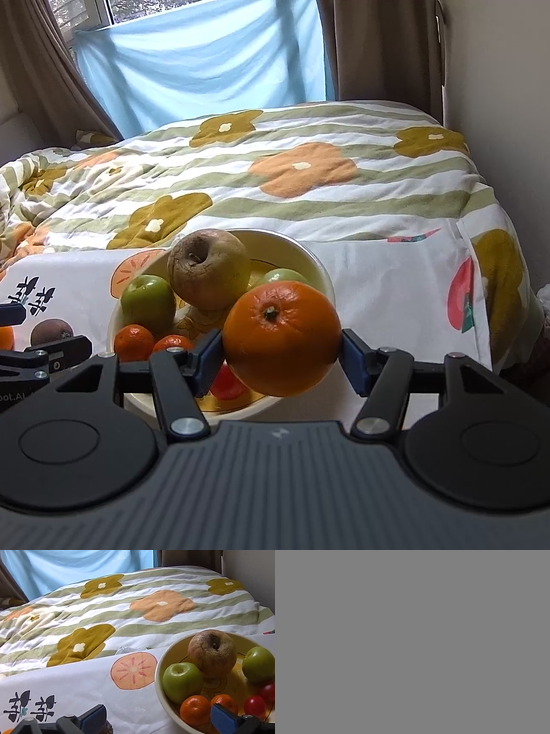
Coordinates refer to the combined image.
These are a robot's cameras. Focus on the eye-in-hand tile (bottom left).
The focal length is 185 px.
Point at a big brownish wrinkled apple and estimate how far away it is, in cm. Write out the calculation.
Location: (212, 654)
Edges: (194, 635), (231, 670)
Span in the image = √((231 - 194)² + (670 - 635)²) = 51 px
Actual span ≈ 7.1 cm
Depth = focal length × actual span / span in the image = 185 × 7.1 / 51 = 25.8 cm
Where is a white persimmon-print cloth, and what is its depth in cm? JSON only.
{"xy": [132, 711], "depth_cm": 25.7}
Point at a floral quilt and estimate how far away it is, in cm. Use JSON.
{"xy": [112, 612], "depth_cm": 80.5}
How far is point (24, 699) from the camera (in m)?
0.278
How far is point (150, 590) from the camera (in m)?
0.927
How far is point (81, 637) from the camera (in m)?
0.700
